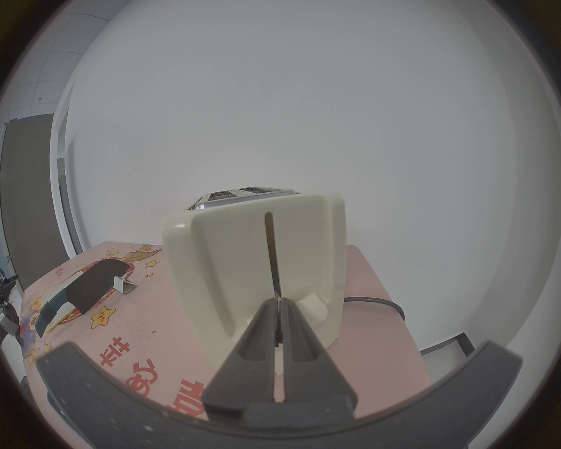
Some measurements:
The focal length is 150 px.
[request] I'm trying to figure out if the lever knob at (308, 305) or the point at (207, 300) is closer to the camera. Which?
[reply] The point at (207, 300).
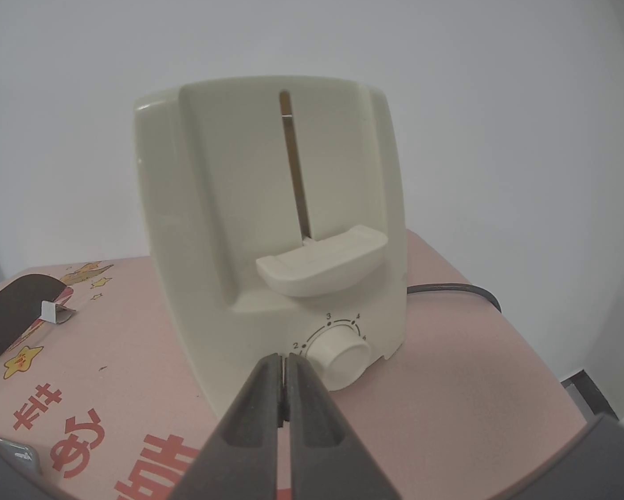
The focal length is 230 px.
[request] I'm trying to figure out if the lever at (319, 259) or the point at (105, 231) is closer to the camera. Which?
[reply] The lever at (319, 259).
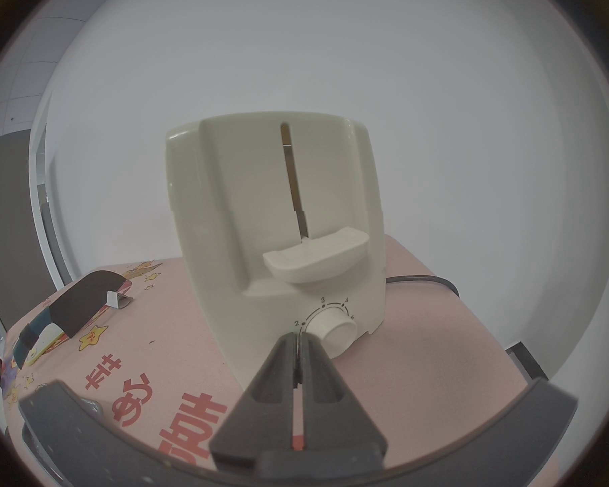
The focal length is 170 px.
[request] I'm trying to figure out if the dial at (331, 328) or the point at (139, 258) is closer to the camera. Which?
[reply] The dial at (331, 328).
